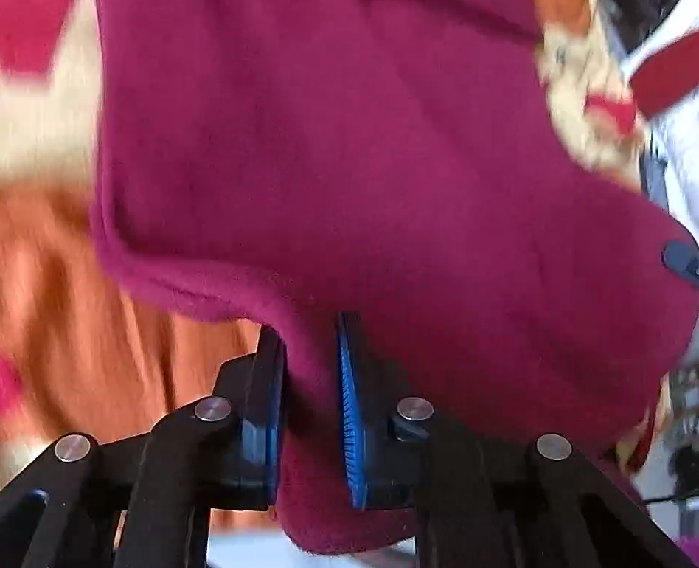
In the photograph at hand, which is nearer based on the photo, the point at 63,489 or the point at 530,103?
the point at 63,489

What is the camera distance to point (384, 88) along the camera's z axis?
0.830 feet

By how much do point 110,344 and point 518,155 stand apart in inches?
11.41

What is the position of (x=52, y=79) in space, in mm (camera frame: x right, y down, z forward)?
(-132, -87, 155)

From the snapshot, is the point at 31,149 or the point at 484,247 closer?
the point at 31,149

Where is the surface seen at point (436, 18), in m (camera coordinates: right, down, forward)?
(0.071, -0.197, 0.297)

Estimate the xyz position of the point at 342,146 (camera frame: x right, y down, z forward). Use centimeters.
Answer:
(-0.3, -7.2, 23.0)

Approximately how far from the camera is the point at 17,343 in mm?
130

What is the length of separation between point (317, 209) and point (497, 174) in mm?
143

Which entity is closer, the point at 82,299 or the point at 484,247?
the point at 82,299

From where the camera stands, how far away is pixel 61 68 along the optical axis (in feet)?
0.520

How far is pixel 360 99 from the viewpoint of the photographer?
243 millimetres

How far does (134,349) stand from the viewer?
15.7cm

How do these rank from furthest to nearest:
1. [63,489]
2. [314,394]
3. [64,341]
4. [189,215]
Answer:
[189,215], [64,341], [314,394], [63,489]

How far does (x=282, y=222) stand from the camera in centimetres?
20.1

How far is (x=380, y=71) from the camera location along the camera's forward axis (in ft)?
0.836

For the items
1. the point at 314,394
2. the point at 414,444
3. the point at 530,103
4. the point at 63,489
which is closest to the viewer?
the point at 63,489

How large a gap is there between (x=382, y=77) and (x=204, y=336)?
183 millimetres

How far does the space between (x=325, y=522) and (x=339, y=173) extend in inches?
6.57

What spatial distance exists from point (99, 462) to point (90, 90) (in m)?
0.168

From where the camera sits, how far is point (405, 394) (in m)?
0.094

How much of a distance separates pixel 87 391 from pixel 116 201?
0.073 metres

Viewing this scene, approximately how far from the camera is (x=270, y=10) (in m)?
0.223
